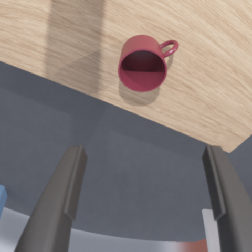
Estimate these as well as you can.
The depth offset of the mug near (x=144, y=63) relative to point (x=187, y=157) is -52.7 inches.
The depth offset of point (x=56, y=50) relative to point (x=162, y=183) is -67.6 inches.
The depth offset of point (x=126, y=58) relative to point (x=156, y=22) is 2.3 inches.
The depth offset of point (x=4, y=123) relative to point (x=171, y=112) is 40.5 inches.
